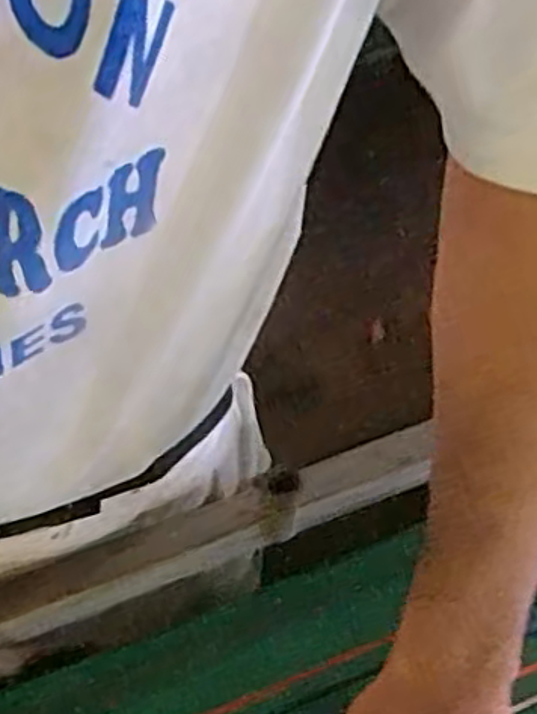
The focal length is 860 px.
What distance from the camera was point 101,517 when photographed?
47.0 cm

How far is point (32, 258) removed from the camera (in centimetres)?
26.6

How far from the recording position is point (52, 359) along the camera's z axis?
321 millimetres

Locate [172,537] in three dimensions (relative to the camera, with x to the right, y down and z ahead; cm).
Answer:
(-5.9, 11.1, 51.3)

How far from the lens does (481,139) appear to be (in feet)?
1.048

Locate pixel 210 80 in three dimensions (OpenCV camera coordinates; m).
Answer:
(-0.016, -0.074, 0.260)

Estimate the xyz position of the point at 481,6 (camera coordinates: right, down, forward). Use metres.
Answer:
(0.064, -0.102, 0.288)

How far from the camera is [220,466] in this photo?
0.539 meters

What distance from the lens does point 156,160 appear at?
27.1 cm

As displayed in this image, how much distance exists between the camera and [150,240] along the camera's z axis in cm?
29.7

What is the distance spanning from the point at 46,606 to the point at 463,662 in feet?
0.783

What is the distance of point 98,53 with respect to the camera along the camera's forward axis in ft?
0.735

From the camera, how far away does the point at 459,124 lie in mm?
328
